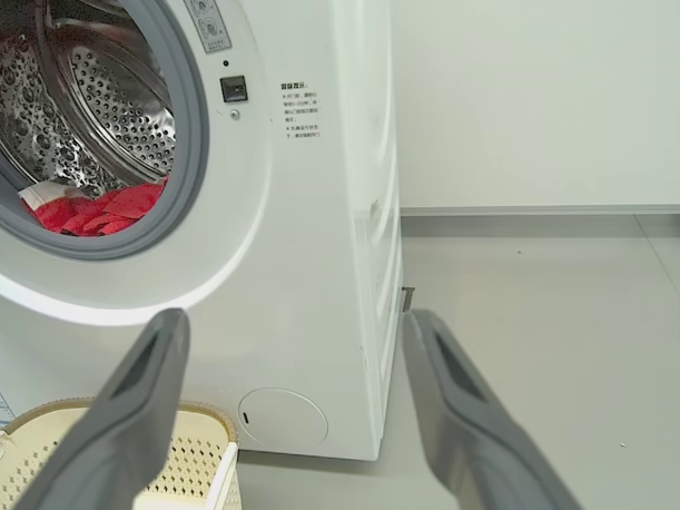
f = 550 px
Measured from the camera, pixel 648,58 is 36.7 inches away.
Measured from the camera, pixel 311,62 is 16.9 inches away.
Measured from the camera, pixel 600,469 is 25.3 inches away.
